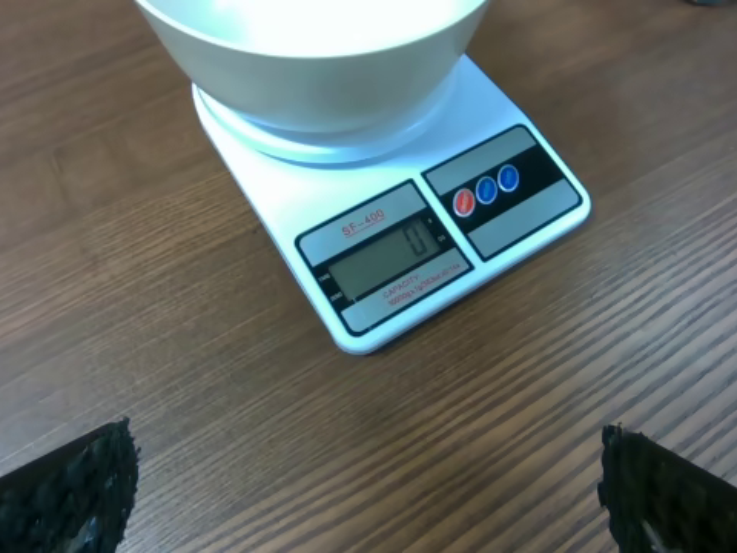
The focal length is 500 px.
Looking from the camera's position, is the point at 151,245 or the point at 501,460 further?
the point at 151,245

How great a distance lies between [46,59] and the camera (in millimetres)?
310

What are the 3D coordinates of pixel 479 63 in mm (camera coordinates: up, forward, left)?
(137, 318, -72)

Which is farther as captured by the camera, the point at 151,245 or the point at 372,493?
the point at 151,245

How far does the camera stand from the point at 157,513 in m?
0.20

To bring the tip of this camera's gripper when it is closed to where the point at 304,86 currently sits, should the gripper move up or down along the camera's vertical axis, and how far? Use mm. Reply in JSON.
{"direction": "up", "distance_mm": 105}

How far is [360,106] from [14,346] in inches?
7.59

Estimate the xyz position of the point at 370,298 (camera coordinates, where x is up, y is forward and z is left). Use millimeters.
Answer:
(-10, 228, -1)

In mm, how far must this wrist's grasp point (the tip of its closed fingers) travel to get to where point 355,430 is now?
130

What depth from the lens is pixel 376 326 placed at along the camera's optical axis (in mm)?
223

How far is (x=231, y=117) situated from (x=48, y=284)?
122mm

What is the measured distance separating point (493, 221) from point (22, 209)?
0.805 ft

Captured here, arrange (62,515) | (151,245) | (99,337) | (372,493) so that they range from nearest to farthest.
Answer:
(62,515)
(372,493)
(99,337)
(151,245)

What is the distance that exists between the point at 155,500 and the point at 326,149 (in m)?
0.17

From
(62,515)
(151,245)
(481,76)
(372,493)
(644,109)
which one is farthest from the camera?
(644,109)

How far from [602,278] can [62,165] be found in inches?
11.75

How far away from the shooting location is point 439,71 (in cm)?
21.3

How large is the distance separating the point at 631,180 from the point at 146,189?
0.27m

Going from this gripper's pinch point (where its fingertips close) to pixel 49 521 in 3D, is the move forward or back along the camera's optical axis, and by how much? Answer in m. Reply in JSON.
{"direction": "back", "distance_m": 0.022}

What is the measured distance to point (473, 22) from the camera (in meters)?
0.20

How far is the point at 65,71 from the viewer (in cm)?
30.6

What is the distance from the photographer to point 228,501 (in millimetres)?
207

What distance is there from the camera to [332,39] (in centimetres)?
26.6

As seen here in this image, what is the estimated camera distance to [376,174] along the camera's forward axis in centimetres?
25.0

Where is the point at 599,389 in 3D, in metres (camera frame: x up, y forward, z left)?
(-0.053, 0.231, -0.109)

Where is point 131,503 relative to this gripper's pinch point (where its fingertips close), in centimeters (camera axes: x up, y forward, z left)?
(-1.0, 0.2, 4.7)

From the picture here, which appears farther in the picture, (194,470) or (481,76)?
(481,76)
